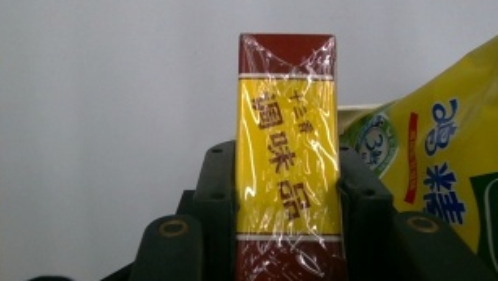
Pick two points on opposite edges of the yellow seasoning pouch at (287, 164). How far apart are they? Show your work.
Physical span ≈ 2.5 cm
Opposite edges: (236, 164), (338, 164)
Span in the image = 338 − 236 = 102 px
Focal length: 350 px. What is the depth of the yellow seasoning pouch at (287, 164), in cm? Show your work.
Depth = focal length × physical span ÷ span in the image = 350 × 2.5 ÷ 102 = 8.6 cm
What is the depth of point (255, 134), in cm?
8.9
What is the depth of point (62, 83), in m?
0.245
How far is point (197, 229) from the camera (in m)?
0.069
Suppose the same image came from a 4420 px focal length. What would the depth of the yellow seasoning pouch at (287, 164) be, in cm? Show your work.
Depth = focal length × physical span ÷ span in the image = 4420 × 2.5 ÷ 102 = 108.3 cm
